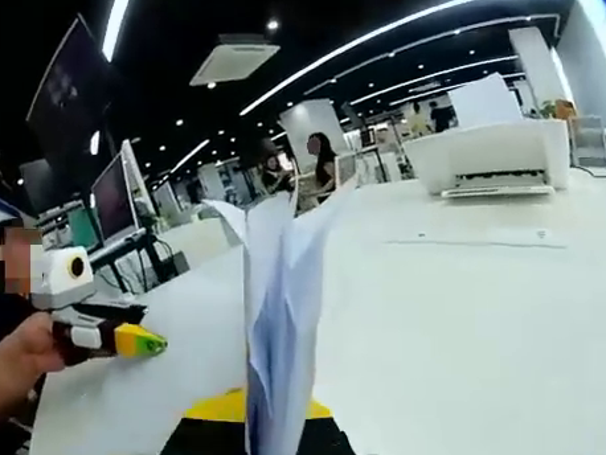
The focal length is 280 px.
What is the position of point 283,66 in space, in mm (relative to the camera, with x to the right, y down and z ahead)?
(-216, -2835, 4307)

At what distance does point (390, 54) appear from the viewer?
185.21 inches

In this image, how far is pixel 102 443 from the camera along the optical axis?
0.440 feet

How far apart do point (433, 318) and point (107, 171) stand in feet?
3.055

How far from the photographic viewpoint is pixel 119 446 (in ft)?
0.438

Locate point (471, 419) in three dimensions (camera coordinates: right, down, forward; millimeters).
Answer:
(103, 101, 108)

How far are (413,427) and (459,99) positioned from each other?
0.929m

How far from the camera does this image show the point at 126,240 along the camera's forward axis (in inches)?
25.38

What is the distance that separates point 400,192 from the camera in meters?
0.827

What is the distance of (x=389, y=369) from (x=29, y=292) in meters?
0.357

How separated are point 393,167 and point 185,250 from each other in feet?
11.644

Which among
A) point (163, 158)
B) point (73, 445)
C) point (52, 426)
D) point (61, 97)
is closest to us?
point (73, 445)

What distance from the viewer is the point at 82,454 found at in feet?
0.385

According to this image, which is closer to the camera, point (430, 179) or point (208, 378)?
point (208, 378)

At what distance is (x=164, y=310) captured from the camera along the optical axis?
0.431 metres

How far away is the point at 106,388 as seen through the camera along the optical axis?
0.220m

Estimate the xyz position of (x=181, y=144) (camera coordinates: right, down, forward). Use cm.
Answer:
(-220.4, -162.7, 474.9)

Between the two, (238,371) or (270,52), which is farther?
(270,52)

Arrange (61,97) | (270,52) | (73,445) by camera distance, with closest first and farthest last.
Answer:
(73,445)
(61,97)
(270,52)

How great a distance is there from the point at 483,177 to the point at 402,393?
618mm

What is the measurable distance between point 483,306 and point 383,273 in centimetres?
14.9

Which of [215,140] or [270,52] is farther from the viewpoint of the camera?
[215,140]

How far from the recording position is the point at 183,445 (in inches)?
2.17
